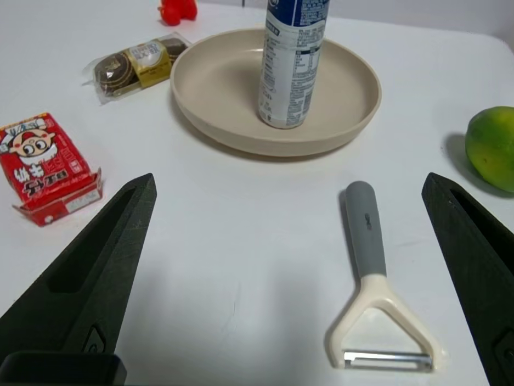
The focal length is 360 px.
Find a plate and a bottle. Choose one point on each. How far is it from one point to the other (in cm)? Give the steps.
Plate: pixel (216, 67), depth ≈ 40.9 cm
Bottle: pixel (294, 28), depth ≈ 27.1 cm
Difference in the image plane ≈ 7.8 cm
Depth difference = 40.9 − 27.1 = 13.8 cm
Total distance = √(difference in the image plane² + depth difference²) = √(7.8² + 13.8²) = 15.9 cm
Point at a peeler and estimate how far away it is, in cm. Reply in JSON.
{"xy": [377, 297], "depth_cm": 22.8}
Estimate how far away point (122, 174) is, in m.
0.30
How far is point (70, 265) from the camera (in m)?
0.09
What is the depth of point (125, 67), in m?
0.37
